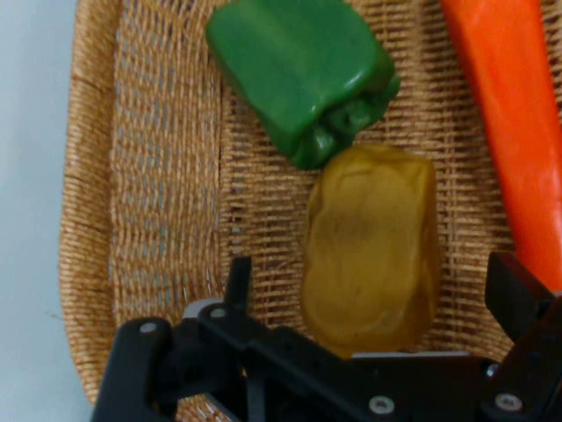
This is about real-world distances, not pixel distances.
Prompt: Point (197, 217) is how far from point (182, 51)?
Response: 9.2 centimeters

Prompt: Which sits in front relative to the camera, point (523, 286) or point (35, 159)?
Response: Point (523, 286)

Prompt: depth of point (154, 200)
Response: 27.1 centimeters

